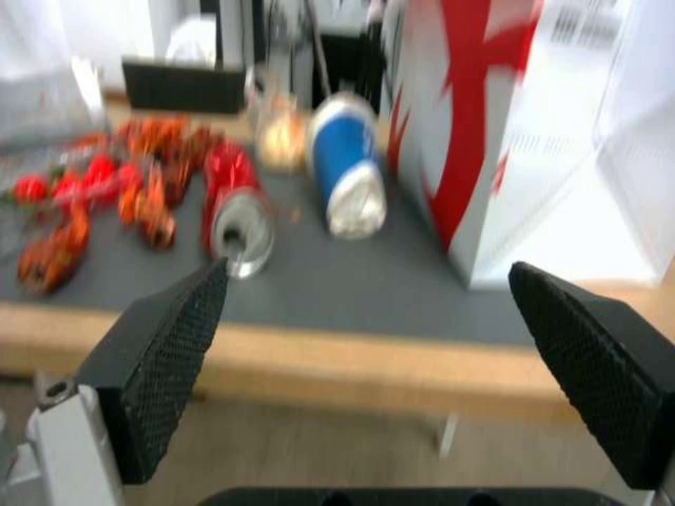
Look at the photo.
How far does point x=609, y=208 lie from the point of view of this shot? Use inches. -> 11.2
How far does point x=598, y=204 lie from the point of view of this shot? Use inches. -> 11.1
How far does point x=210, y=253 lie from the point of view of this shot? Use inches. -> 11.9
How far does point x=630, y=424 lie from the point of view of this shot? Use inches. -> 2.9
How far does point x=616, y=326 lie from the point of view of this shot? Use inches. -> 3.3
